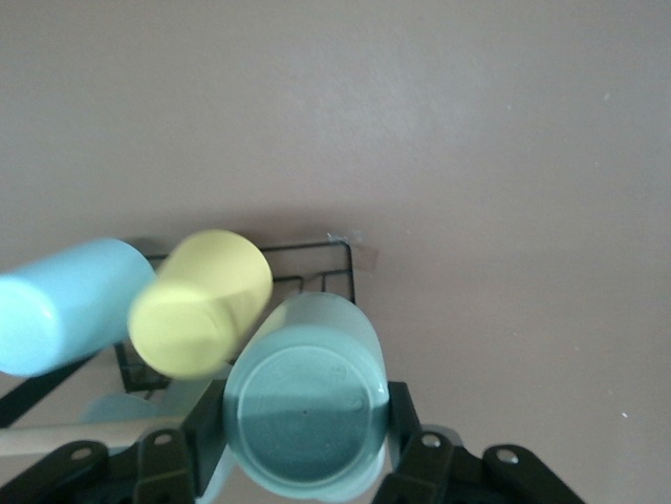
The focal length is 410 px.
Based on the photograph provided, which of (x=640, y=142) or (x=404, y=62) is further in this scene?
(x=640, y=142)

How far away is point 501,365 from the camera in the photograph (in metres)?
0.412

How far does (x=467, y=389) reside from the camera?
0.416 meters

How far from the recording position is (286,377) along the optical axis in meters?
0.136

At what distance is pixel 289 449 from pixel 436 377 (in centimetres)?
30.4

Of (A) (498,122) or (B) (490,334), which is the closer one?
(A) (498,122)

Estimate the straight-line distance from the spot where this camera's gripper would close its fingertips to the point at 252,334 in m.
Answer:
0.178

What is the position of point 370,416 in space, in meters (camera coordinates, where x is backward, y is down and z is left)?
(-0.136, 0.055, -0.011)

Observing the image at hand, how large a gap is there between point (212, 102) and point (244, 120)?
3.1 centimetres

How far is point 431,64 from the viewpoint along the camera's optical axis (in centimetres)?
34.4

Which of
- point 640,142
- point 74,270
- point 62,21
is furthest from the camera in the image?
point 640,142

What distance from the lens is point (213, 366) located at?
224 mm

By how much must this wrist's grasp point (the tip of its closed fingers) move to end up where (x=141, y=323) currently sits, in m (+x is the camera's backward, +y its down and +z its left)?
(-0.050, -0.023, 0.093)

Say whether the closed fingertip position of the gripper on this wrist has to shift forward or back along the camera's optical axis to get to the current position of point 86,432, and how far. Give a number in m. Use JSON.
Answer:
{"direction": "forward", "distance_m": 0.058}

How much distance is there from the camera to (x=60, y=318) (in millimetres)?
208

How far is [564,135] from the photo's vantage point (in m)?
0.362

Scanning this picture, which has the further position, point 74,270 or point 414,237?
point 414,237

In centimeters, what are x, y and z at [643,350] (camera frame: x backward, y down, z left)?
(-41.4, 10.0, -31.5)

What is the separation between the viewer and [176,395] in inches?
10.82

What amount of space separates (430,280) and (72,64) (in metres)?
0.363

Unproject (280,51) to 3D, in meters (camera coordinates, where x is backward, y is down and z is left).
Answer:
(-0.338, -0.169, 0.048)

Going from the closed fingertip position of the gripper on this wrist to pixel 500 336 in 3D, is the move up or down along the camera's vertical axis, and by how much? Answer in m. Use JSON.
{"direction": "down", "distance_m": 0.023}

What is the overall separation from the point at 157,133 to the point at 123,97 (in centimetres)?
4.0

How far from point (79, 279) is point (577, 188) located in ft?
1.325

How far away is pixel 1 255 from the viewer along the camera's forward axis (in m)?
0.369

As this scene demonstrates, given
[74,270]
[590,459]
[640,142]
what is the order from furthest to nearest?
[590,459] > [640,142] > [74,270]

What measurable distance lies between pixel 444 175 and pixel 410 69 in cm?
9.5
